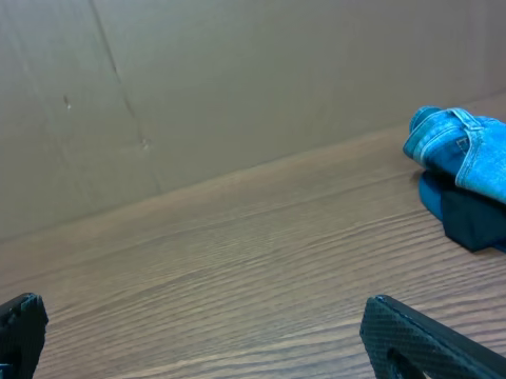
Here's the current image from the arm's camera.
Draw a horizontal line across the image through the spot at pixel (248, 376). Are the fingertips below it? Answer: no
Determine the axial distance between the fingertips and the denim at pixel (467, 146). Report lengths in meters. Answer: 0.245 metres
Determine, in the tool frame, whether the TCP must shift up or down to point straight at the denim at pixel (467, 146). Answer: down
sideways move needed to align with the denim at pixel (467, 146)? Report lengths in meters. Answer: 0.254 metres to the right
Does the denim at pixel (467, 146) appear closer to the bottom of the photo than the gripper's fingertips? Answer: no
